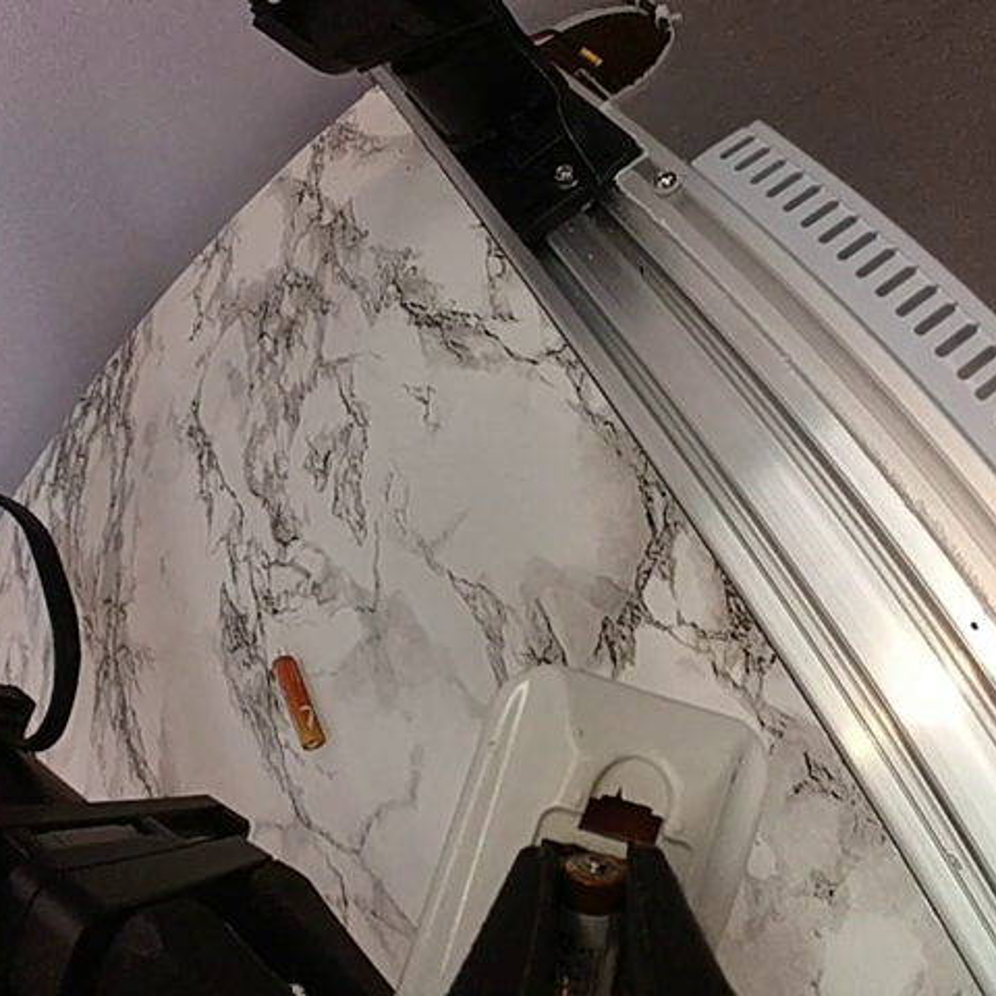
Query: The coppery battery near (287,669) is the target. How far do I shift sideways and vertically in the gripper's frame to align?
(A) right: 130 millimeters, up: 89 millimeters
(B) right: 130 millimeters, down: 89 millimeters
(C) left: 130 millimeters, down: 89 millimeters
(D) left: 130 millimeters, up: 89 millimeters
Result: (C) left: 130 millimeters, down: 89 millimeters
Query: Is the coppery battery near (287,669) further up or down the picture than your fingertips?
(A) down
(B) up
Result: (B) up
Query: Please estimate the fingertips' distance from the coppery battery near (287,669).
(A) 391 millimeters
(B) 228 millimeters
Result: (B) 228 millimeters
